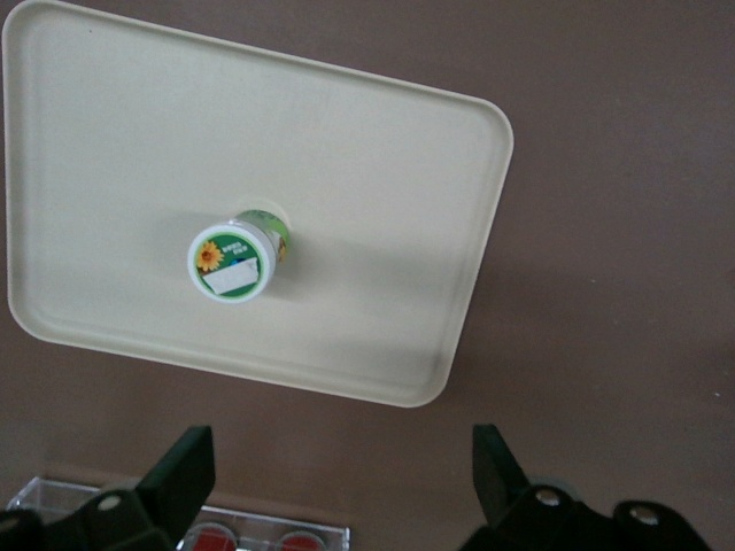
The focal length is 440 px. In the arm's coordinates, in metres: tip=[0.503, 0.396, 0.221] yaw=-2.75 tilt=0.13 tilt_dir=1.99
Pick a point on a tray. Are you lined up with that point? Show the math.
Tray: at (379, 195)
Where the gripper would land: (361, 268)
Error right in the picture ≈ 0.018 m
Error up in the picture ≈ 0.061 m
Picture right, in the arm's axes = (cos(yaw), sin(yaw)) = (cos(-2.75), sin(-2.75)) = (-0.924, -0.382)
Picture up, in the arm's axes = (-sin(yaw), cos(yaw)) = (0.382, -0.924)
Move = error right * picture right + error up * picture up = 0.018 * (-0.924, -0.382) + 0.061 * (0.382, -0.924) = (0.007, -0.063) m
Target = tip + move = (0.503, 0.396) + (0.007, -0.063) = (0.510, 0.333) m
Distance to move = sqrt(0.007^2 + (-0.063)^2) = 0.063 m
Lined up (within 0.02 m)? 0.063 >= 0.02, so no
